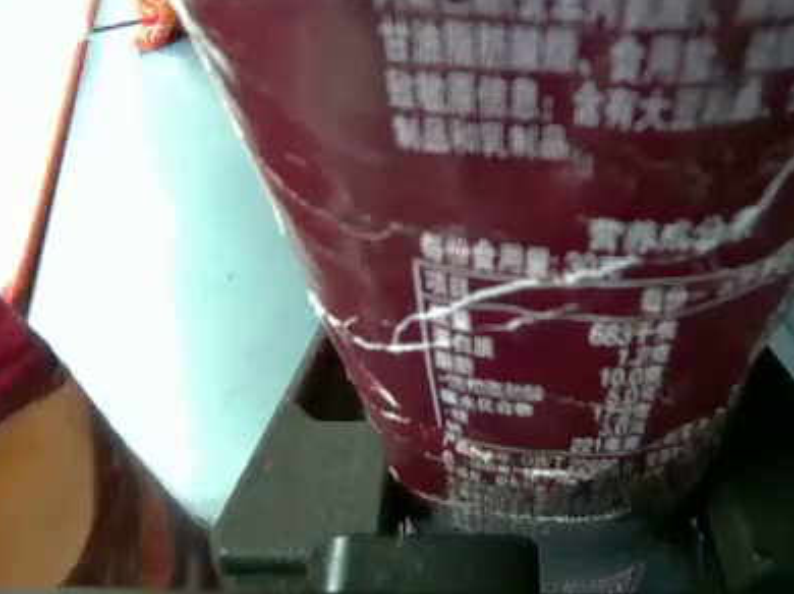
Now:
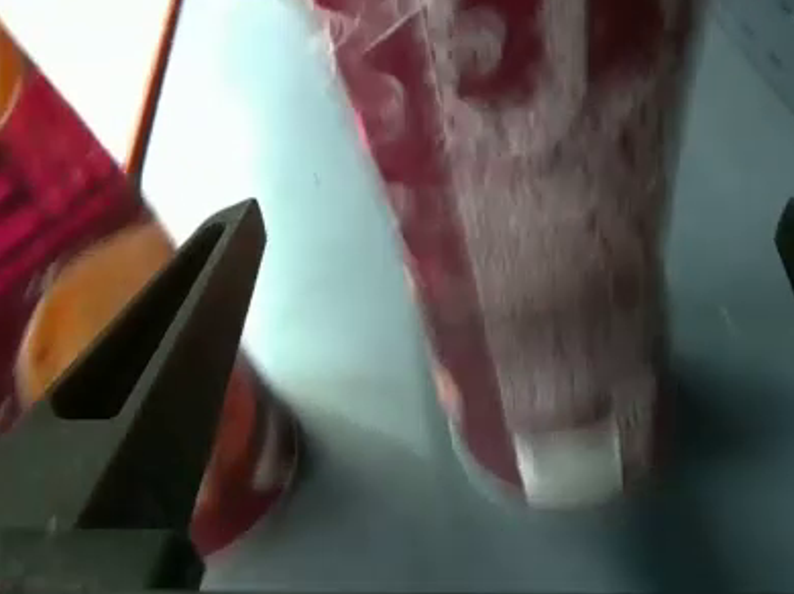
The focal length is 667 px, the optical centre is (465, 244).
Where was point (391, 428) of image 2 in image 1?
hidden
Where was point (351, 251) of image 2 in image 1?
[270, 354]
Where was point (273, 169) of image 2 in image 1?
[186, 265]
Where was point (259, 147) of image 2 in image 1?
[171, 240]
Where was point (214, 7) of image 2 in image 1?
[121, 84]
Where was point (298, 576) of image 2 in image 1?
out of view
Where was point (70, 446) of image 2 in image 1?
on the gripper
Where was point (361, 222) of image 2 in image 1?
[279, 323]
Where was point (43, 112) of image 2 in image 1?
out of view
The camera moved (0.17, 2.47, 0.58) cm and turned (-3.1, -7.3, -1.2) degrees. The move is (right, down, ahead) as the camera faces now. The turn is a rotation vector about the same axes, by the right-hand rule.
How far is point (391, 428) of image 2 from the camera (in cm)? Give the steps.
Same point in image 1: hidden, so can't triangulate
Depth by eye ~ 21.3 cm
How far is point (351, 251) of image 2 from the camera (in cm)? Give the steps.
Same point in image 1: (270, 354)
Lens distortion: small
Corrected for the turn = (270, 354) rotated by (3.1, 7.3, 1.2) degrees = (359, 312)
Shift in y = 312 - 251 = 61 px
Pixels from centre = 312 - 244 = 68 px
Depth = (focal length * move down - pixels from centre * move ahead) / shift = (667 * 2.47 - 68 * 0.58) / 61 = (1647.49 - 39.44) / 61 = 1608.05 / 61 = 26.4 cm
